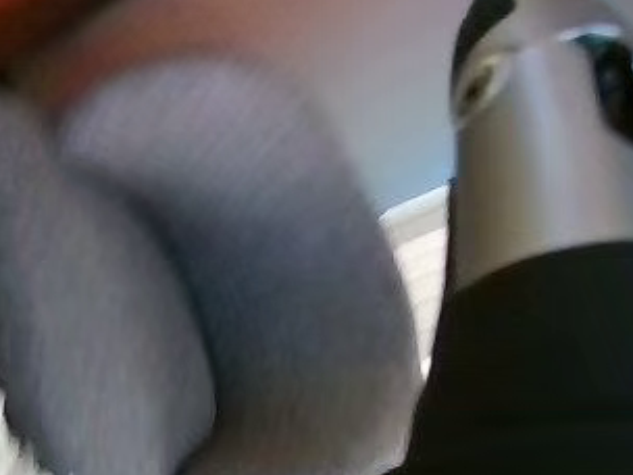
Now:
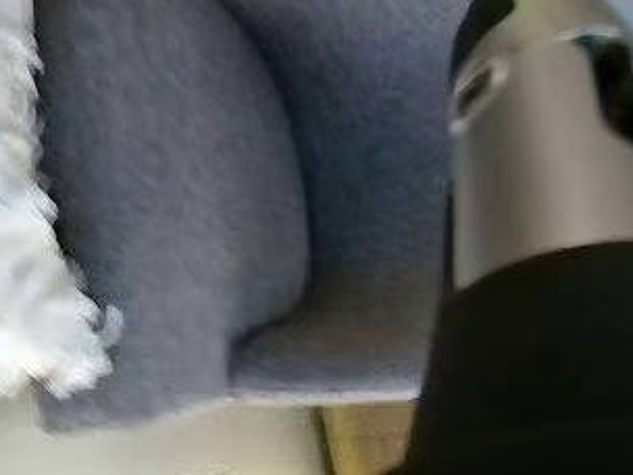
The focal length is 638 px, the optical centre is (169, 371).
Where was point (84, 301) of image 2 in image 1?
out of view
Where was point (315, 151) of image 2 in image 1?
[200, 290]
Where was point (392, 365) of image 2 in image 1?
out of view
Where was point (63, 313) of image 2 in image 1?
out of view
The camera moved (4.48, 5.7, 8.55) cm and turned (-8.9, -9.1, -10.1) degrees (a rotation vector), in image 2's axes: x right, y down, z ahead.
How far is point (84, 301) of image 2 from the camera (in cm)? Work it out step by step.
Same point in image 1: out of view, so can't triangulate
Estimated depth: about 58.8 cm
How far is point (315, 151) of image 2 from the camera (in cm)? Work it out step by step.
Same point in image 1: (200, 290)
Lens distortion: small
Corrected for the turn = (200, 290) rotated by (8.9, 9.1, 10.1) degrees = (329, 200)
Shift in y = 200 - 151 = 49 px
Pixels from centre = 200 - 371 = -171 px
Depth = (focal length * move down - pixels from centre * move ahead) / shift = (638 * 5.7 - (-171) * 8.55) / 49 = (3636.6 - (-1462.05)) / 49 = 5098.65 / 49 = 104.1 cm
